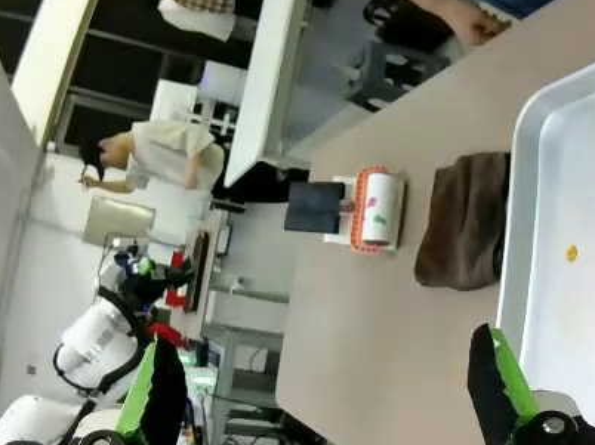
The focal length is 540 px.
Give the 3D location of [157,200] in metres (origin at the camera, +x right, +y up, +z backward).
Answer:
(-1.515, 0.229, -5.722)

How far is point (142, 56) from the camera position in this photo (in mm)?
5780

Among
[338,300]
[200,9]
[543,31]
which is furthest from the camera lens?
[200,9]

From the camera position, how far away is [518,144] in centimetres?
54.0

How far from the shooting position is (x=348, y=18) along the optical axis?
3532 millimetres

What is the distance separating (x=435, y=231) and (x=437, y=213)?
0.025m

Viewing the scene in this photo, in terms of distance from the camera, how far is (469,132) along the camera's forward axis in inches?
26.53

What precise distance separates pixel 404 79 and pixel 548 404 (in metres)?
2.463

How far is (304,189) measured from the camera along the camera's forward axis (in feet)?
2.812

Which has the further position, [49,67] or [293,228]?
[49,67]

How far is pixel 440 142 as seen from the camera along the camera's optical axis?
742 mm

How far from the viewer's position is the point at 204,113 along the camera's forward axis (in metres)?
4.830

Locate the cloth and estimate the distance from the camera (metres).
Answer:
[465,219], 0.622 metres

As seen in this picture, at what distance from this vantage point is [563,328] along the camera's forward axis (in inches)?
17.95

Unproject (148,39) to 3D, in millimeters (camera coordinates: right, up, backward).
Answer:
(-1721, 2089, -5800)

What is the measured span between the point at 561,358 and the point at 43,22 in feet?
19.651

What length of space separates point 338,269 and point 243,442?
5.896 ft

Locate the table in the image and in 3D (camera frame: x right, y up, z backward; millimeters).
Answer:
[392,323], at (138, -148, -771)

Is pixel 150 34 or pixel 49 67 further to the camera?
pixel 150 34
